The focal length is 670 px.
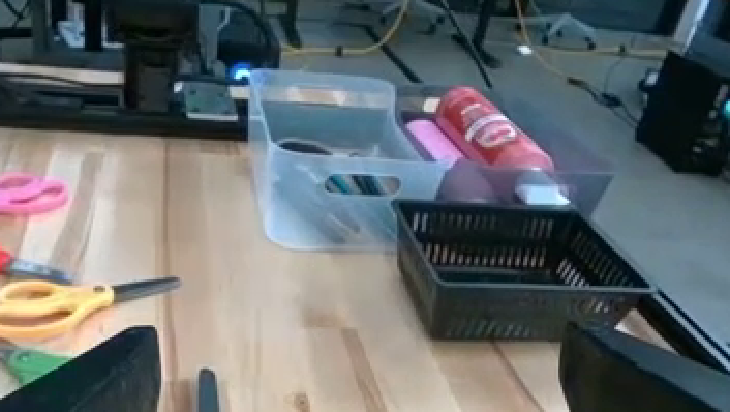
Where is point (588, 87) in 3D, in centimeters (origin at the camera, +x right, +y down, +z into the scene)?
(147.3, -77.7, 465.0)

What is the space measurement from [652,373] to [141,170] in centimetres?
55.0

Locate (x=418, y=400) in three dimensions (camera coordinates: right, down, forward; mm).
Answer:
(31, 113, 390)

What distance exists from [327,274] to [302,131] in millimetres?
229

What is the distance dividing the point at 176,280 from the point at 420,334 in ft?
0.549

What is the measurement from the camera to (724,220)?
3.114m

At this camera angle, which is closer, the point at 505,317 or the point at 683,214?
the point at 505,317

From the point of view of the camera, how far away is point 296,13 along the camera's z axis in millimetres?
4743

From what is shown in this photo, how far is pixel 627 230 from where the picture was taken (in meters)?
2.836

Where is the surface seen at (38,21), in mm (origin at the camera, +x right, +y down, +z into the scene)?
(-1232, -693, 2483)

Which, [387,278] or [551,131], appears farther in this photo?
[551,131]

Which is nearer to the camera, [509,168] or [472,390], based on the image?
[472,390]

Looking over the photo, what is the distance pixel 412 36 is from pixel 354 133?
451.8 cm

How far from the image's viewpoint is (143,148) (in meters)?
0.627

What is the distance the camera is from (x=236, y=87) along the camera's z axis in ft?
2.424

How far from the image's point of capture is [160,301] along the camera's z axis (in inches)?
16.72

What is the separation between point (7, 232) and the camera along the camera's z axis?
1.511 feet

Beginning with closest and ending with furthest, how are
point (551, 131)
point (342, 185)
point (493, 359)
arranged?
point (493, 359) < point (342, 185) < point (551, 131)

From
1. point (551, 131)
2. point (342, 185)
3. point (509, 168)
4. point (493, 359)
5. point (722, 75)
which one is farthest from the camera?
point (722, 75)

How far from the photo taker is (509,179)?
0.535 metres

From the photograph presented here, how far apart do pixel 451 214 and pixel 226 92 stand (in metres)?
0.326

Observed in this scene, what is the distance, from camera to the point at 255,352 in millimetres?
399

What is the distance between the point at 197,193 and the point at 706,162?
3552mm
